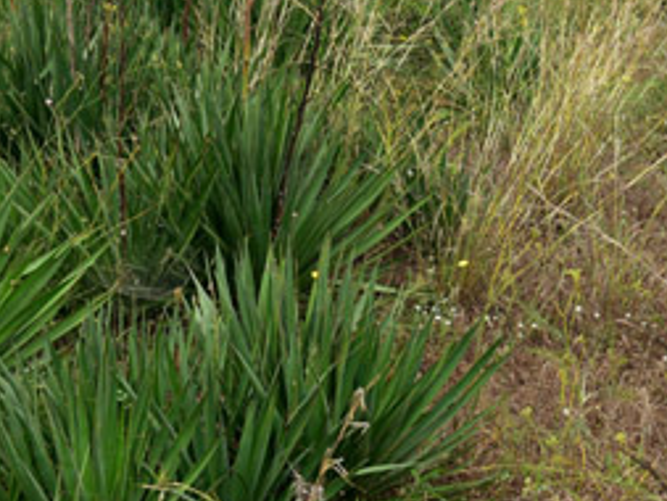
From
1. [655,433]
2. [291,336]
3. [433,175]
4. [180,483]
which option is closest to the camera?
[180,483]

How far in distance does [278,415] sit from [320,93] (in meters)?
1.68

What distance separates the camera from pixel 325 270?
2.91 metres

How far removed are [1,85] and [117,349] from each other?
1495 mm

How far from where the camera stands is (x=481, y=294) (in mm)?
3733

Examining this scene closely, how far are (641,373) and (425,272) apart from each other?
63 centimetres

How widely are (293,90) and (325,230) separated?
0.45 meters

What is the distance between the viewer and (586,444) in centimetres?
303

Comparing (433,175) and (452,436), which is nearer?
(452,436)

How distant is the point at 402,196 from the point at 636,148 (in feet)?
3.10

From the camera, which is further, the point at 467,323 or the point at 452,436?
the point at 467,323

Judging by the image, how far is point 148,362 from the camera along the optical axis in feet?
7.89

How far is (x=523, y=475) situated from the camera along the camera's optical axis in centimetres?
288

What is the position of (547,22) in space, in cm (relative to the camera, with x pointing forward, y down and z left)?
(502, -87, -80)

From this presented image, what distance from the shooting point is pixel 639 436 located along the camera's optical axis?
10.2 ft

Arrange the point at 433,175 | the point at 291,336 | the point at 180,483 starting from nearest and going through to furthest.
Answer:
the point at 180,483
the point at 291,336
the point at 433,175

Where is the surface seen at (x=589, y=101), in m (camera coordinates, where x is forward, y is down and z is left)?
(4.16, -0.47, -0.78)

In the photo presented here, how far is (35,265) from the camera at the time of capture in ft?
8.93

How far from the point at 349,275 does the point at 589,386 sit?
81 centimetres

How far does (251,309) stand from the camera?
2.66 metres

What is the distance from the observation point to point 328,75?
14.1 feet

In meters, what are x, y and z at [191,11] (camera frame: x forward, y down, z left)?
(4.74, -0.90, 0.53)
